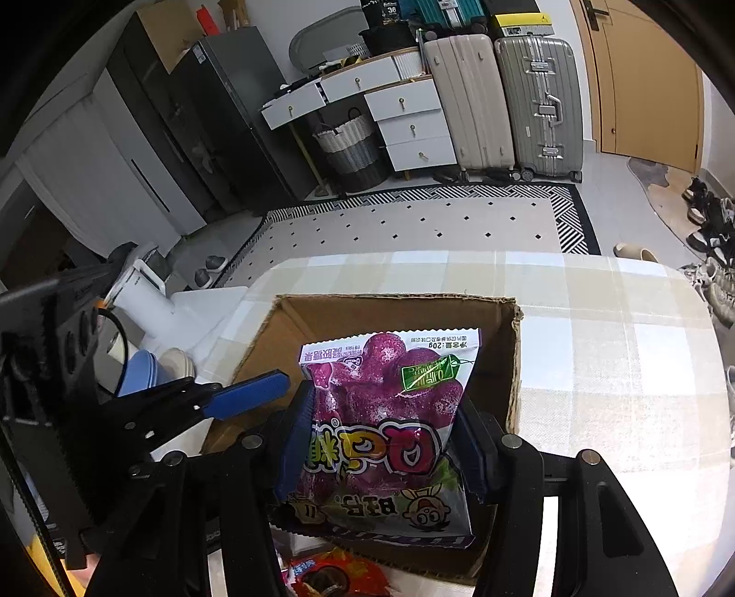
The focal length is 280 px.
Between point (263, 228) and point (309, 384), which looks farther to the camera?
point (263, 228)

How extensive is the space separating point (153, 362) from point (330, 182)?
175.0cm

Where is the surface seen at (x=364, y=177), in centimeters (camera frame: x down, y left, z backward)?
(-87.2, 11.0, -156.8)

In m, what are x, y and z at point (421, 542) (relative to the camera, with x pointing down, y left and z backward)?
(0.087, -0.015, -0.084)

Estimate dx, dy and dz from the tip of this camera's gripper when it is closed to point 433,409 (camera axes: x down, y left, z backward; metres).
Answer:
(-0.004, -0.018, 0.031)

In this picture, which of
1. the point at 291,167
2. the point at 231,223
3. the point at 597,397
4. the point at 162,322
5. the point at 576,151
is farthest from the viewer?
the point at 231,223

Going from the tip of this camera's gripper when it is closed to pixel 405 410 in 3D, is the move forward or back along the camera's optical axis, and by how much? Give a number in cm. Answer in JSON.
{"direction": "back", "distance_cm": 2.8}

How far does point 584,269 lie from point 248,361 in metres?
0.37

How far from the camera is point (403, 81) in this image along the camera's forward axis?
0.99 m

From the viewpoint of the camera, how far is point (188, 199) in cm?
223.2

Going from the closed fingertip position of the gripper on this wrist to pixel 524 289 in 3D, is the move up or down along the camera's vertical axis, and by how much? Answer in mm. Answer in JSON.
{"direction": "up", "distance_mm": 70}

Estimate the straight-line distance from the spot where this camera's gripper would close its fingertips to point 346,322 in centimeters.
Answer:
11.3

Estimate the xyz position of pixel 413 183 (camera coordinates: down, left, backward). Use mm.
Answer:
(-813, -188, -1533)

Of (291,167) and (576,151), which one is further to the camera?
(291,167)

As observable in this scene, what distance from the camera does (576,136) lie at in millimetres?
867

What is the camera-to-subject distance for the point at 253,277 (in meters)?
1.51

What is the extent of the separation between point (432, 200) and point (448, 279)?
1.18m

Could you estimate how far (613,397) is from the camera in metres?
0.18

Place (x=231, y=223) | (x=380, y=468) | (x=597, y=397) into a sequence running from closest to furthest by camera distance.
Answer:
(x=380, y=468) → (x=597, y=397) → (x=231, y=223)

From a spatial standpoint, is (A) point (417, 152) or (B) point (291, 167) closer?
(A) point (417, 152)

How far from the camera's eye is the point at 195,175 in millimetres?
1935

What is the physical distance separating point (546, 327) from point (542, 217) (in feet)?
3.40

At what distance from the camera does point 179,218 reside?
2483mm

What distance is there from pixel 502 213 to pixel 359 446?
4.171ft

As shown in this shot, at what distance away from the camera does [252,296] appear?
456mm

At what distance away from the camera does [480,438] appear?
0.262ft

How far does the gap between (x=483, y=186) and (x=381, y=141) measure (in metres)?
0.68
